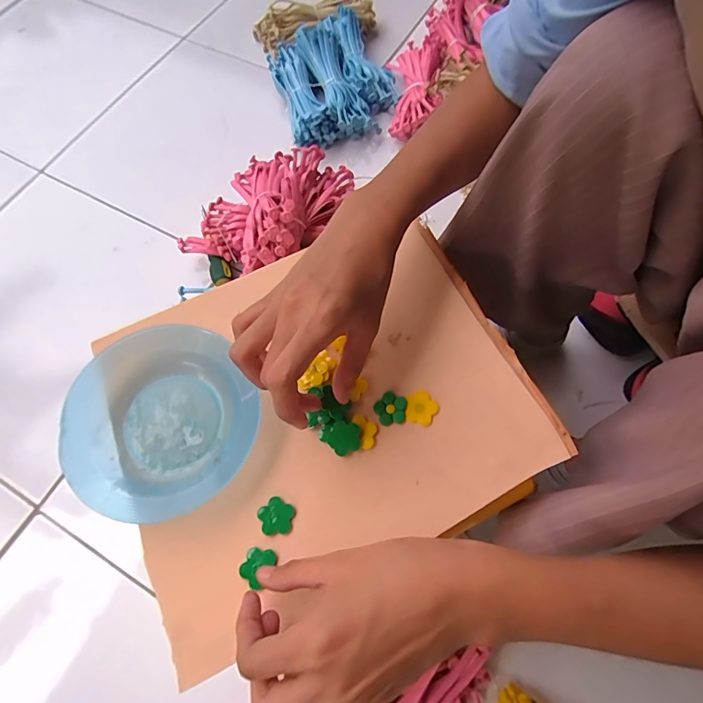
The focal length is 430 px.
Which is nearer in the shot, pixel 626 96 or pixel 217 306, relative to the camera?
pixel 626 96

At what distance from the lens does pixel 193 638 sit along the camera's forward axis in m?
0.254

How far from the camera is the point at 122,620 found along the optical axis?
1.979ft

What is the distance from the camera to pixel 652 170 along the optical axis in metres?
0.227

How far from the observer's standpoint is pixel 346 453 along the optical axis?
291 mm

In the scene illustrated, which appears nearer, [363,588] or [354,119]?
[363,588]

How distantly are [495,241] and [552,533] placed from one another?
0.721 feet

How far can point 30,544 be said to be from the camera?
2.020 ft

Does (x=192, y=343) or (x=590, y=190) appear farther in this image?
(x=192, y=343)

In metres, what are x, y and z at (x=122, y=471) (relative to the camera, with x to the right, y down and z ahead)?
(-0.154, 0.080, 0.286)

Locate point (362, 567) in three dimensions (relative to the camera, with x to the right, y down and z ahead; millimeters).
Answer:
(6, 115, 226)

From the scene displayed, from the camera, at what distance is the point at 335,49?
2.386ft

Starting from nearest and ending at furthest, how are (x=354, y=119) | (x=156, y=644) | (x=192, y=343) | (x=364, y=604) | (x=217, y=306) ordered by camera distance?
(x=364, y=604) < (x=192, y=343) < (x=217, y=306) < (x=156, y=644) < (x=354, y=119)

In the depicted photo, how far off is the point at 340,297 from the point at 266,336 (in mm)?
51

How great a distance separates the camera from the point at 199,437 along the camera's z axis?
29.8 centimetres

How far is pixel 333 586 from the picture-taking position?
21.8cm

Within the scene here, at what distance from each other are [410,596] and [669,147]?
259 millimetres

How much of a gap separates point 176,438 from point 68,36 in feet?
3.445

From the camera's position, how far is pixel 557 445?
0.947 ft

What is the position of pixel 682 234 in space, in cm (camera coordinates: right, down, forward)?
(20.2, -7.2, 26.0)

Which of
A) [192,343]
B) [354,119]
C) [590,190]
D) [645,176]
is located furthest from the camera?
[354,119]

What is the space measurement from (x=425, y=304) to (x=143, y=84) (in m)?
0.758

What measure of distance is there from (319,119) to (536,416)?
1.877 ft
